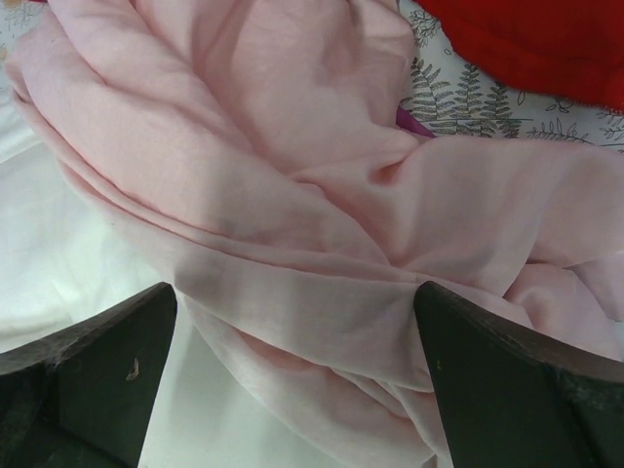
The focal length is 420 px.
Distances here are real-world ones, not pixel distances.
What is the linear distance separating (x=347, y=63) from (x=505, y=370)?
20.4 centimetres

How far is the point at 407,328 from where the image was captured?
0.464ft

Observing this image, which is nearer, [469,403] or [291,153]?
[469,403]

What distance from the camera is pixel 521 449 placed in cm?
8.0

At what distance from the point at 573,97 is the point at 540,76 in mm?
20

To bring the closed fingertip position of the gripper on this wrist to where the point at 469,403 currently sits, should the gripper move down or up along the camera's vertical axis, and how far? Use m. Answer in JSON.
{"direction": "down", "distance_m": 0.022}

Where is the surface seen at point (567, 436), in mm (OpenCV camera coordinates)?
(40, 32, 66)

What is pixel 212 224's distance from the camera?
6.06 inches

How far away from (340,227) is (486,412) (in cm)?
7.8

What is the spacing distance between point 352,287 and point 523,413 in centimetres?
6.9

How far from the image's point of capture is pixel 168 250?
0.148m

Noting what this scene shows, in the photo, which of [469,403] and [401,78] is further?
[401,78]

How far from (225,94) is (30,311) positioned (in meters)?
0.152

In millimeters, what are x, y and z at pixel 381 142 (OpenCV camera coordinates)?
(33, -44, 206)

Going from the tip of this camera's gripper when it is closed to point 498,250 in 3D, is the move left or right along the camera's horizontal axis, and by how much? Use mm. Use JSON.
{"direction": "right", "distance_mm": 77}

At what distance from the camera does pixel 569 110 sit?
0.763ft

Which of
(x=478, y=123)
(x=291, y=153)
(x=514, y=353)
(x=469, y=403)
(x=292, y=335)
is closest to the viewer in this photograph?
(x=514, y=353)

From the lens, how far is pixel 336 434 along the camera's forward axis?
0.468 ft

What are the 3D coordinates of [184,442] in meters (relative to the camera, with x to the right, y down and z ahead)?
(-0.052, 0.085, 0.169)

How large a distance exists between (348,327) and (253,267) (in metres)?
0.037

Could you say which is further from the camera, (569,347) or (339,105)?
(339,105)

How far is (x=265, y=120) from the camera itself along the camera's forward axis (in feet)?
0.698

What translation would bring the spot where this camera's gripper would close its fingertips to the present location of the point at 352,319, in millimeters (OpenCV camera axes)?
(19, 8, -9)

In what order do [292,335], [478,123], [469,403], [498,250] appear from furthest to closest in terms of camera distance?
[478,123] → [498,250] → [292,335] → [469,403]

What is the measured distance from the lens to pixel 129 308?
0.366 feet

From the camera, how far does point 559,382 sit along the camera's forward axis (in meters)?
0.069

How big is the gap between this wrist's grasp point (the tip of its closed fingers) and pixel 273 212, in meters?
0.029
